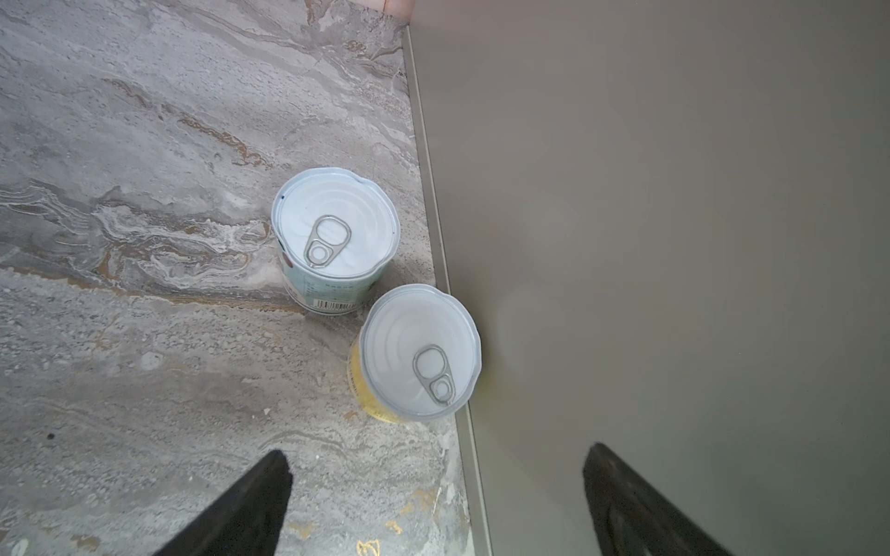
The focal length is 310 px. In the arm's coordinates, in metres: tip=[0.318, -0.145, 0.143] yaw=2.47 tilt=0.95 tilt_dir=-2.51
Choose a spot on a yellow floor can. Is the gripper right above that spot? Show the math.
Yellow floor can: at (415, 354)
Going straight down, the gripper lands at: (363, 455)
Gap right in the image ≈ 0.015 m
Gap up in the image ≈ 0.050 m
Image right, in the arm's axes = (cos(yaw), sin(yaw)) = (cos(2.47), sin(2.47)) = (-0.783, 0.622)
Image up, in the arm's axes = (-sin(yaw), cos(yaw)) = (-0.622, -0.783)
Move = gap right × image right + gap up × image up = 0.015 × (-0.783, 0.622) + 0.050 × (-0.622, -0.783) = (-0.043, -0.030) m
New position = tip + move = (0.318, -0.145) + (-0.043, -0.030) = (0.275, -0.175) m
Length of the move = √((-0.043)² + (-0.030)²) = 0.052 m
Lined up (within 0.02 m)? 0.052 ≥ 0.02, so no
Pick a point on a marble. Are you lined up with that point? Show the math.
Marble: at (168, 105)
Going straight down, the gripper lands at: (363, 455)
Gap right in the image ≈ -0.172 m
Gap up in the image ≈ 0.229 m
Image right, in the arm's axes = (cos(yaw), sin(yaw)) = (cos(2.47), sin(2.47)) = (-0.783, 0.622)
Image up, in the arm's axes = (-sin(yaw), cos(yaw)) = (-0.622, -0.783)
Move = gap right × image right + gap up × image up = -0.172 × (-0.783, 0.622) + 0.229 × (-0.622, -0.783) = (-0.008, -0.286) m
New position = tip + move = (0.318, -0.145) + (-0.008, -0.286) = (0.310, -0.431) m
Length of the move = √((-0.008)² + (-0.286)²) = 0.286 m
Lined up (within 0.02 m)? 0.286 ≥ 0.02, so no
